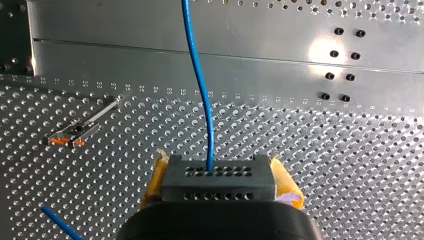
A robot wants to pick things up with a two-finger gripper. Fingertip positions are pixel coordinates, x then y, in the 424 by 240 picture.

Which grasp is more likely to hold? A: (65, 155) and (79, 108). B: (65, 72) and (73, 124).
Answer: A

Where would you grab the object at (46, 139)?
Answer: [[71, 108], [75, 156]]

